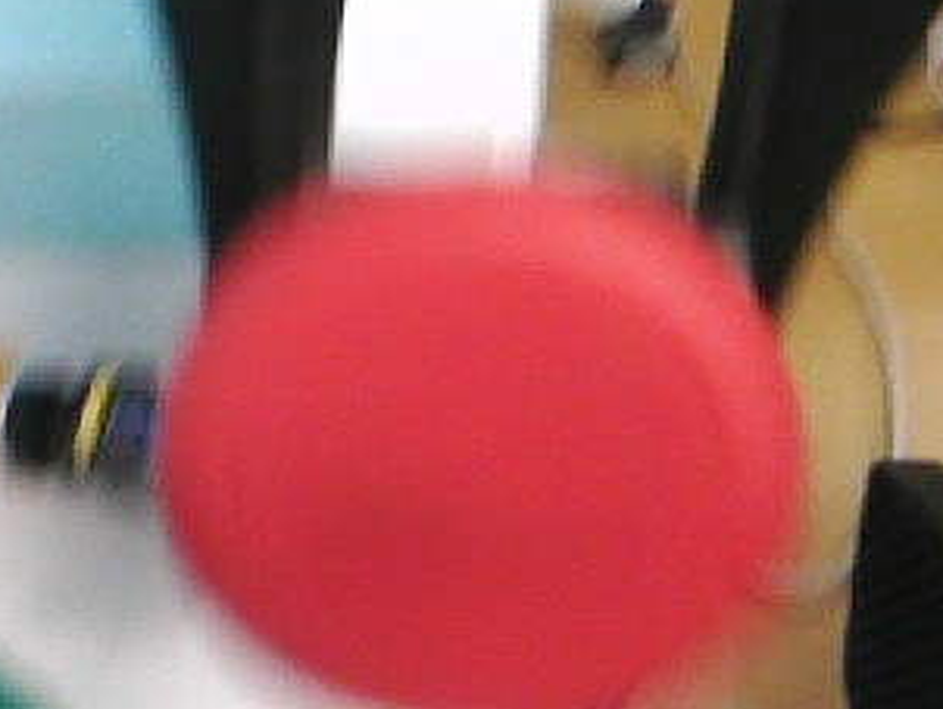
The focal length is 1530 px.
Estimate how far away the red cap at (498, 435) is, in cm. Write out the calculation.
Actual size ≈ 3.3 cm
Edges: (382, 708), (606, 183)
Size in the image = √((606 − 382)² + (708 − 183)²) = 571 px
Depth = focal length × actual size / size in the image = 1530 × 3.3 / 571 = 8.8 cm
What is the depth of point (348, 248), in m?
0.085
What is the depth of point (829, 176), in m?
0.145
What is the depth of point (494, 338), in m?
0.083
